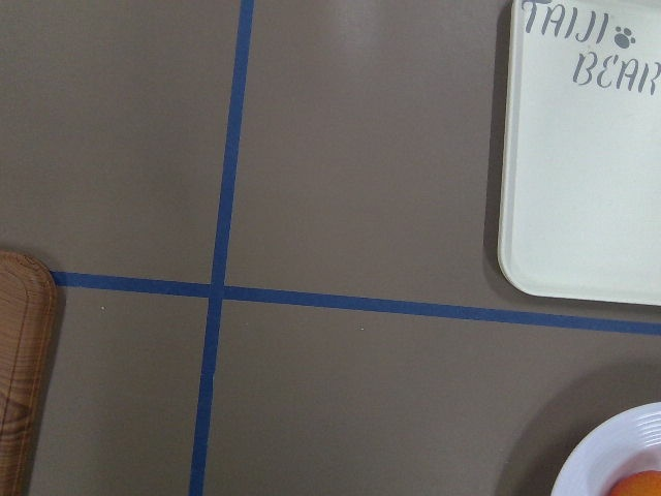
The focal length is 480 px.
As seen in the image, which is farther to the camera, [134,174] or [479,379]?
[479,379]

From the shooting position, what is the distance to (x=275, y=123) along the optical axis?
1.215ft

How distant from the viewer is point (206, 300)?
0.356 meters

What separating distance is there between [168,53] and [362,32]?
0.151 meters

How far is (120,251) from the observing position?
0.350 metres

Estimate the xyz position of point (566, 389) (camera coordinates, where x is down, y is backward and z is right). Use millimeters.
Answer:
(112, -389, 191)

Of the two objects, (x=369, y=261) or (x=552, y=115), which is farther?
(x=552, y=115)

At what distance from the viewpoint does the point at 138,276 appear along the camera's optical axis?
351mm

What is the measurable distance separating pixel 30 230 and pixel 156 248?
8.8 cm

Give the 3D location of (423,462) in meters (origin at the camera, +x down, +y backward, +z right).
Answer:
(0.163, -0.370, 0.072)

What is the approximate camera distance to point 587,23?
40.9 centimetres

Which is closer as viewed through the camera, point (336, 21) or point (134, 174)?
point (134, 174)

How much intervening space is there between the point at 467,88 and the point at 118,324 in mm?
327

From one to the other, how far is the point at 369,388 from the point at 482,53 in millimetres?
286

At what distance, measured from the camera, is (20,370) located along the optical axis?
1.069 ft

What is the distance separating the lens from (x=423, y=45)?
0.390 metres

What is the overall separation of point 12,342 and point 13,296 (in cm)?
3.1

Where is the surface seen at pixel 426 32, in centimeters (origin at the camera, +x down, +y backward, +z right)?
(-17.8, -39.1, 7.7)

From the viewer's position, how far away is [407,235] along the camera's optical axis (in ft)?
1.245

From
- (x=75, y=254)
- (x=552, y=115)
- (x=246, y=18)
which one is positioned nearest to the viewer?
(x=75, y=254)

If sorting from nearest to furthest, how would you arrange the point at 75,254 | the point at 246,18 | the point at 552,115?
the point at 75,254 → the point at 246,18 → the point at 552,115

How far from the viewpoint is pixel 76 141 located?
0.350m

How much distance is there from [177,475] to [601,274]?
36.8cm
